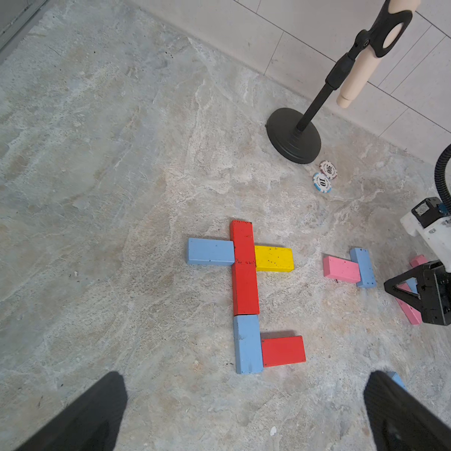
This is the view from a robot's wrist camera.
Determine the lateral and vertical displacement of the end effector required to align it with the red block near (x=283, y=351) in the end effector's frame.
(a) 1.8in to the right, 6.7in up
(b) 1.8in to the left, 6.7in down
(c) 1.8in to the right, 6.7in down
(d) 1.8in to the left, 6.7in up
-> c
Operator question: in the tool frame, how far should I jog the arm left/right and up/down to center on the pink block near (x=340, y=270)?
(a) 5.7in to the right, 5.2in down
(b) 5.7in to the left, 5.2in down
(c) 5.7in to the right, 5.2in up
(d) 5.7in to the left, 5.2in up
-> a
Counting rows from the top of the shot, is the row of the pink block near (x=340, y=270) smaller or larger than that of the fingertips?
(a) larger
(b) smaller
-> b
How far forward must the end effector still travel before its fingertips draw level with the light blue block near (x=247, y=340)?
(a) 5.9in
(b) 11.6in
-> a
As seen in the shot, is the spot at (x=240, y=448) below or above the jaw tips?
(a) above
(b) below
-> b
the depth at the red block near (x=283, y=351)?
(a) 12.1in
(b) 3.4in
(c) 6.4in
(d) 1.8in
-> a
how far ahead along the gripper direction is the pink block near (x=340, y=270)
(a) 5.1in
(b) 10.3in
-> b
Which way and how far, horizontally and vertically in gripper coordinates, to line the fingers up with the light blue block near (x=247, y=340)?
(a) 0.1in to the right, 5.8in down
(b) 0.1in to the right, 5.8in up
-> a
